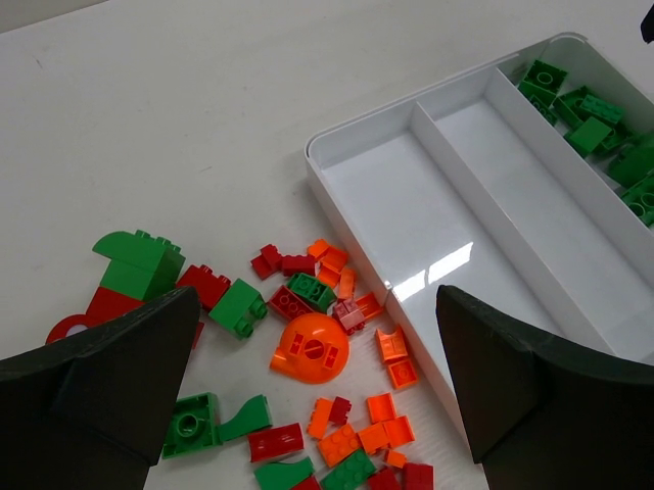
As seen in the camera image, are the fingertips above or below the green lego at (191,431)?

above

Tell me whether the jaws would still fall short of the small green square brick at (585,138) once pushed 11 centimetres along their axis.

yes

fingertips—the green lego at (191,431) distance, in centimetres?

15.4 centimetres

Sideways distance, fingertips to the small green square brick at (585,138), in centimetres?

20.4 centimetres to the right

